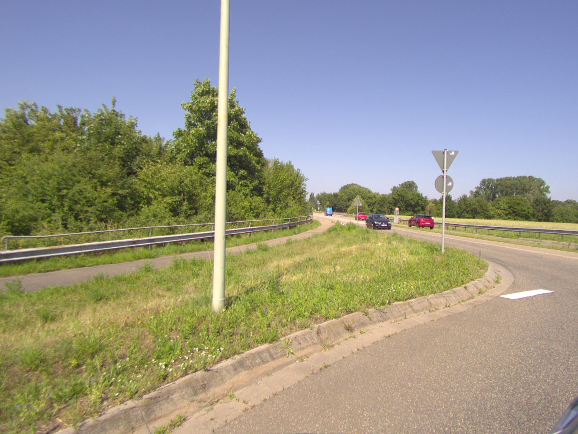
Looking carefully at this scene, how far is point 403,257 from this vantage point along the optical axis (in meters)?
10.4

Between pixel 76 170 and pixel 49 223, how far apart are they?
4.99 meters

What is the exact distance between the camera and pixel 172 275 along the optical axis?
30.4 ft

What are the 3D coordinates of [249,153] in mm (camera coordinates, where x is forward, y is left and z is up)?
(31151, 3366, 5291)

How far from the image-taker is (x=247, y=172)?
29372 millimetres

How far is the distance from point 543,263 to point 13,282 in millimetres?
15141

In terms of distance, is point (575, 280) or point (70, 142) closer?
point (575, 280)

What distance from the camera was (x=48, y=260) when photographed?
1092 cm

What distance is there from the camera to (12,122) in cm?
1644

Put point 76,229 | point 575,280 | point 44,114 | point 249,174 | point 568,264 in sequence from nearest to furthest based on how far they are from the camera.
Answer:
point 575,280
point 568,264
point 76,229
point 44,114
point 249,174

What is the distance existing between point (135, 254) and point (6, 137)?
10719 mm

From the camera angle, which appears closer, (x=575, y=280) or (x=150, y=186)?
(x=575, y=280)

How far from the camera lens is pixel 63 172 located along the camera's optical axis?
47.2ft

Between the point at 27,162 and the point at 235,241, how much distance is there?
9.14m

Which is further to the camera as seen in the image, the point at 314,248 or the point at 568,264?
the point at 314,248

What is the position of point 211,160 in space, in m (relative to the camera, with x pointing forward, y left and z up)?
(28.78, 6.13, 4.31)

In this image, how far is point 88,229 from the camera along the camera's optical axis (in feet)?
47.5

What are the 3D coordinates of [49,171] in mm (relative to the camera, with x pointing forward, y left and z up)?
(14271, 9207, 1693)

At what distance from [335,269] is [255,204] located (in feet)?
61.5

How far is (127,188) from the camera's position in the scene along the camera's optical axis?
17.7m

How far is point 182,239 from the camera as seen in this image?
52.1 feet

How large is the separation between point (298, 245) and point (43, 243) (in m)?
9.80

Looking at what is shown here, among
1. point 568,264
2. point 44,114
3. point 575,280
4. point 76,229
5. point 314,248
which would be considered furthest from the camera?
point 44,114
